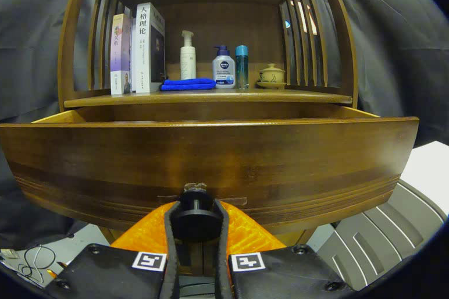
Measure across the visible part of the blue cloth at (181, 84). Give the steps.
Physical size ≈ 13.1 cm
Edge pixels: (161, 85), (215, 84)
Size in pixels = √((215 − 161)² + (85 − 84)²) = 54 px
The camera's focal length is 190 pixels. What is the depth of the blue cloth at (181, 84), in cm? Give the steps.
Distance = focal length × physical size ÷ size in pixels = 190 × 13.1 ÷ 54 = 46.1 cm
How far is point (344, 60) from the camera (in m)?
0.253
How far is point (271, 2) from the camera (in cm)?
49.3
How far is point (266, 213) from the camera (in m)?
0.152
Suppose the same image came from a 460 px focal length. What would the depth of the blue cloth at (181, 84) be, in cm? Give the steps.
Distance = focal length × physical size ÷ size in pixels = 460 × 13.1 ÷ 54 = 111.6 cm
